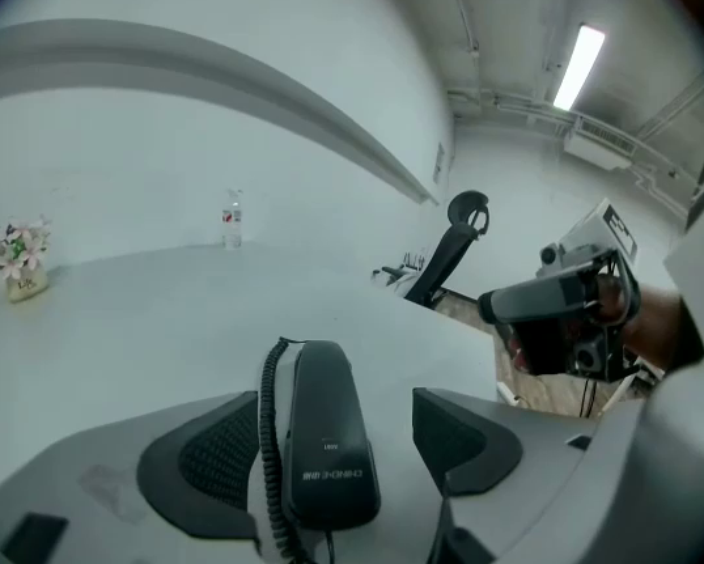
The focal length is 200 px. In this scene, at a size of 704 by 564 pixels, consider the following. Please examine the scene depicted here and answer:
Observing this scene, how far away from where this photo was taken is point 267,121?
2.344ft

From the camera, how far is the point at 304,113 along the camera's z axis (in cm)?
83.8

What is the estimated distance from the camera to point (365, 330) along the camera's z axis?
339 millimetres

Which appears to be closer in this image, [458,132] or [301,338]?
[301,338]

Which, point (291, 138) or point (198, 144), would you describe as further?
point (291, 138)

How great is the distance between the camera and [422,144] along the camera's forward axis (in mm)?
1831

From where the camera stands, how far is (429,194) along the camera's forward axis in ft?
8.274

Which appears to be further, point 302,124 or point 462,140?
point 462,140

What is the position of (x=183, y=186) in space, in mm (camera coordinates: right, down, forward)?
(-596, -361, 539)

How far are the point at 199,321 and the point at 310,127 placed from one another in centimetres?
111.5

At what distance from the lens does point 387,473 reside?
125 mm

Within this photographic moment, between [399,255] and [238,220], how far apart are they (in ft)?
7.323

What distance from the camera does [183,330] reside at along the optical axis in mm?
224

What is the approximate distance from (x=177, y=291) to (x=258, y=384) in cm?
30.0

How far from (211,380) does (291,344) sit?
0.114 metres

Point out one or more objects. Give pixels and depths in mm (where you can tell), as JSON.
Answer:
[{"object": "telephone", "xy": [325, 437]}, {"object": "bottle", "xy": [233, 220], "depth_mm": 622}]

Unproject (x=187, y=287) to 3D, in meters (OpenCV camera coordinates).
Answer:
(-0.346, 0.006, 0.338)

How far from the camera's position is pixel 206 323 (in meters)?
0.252
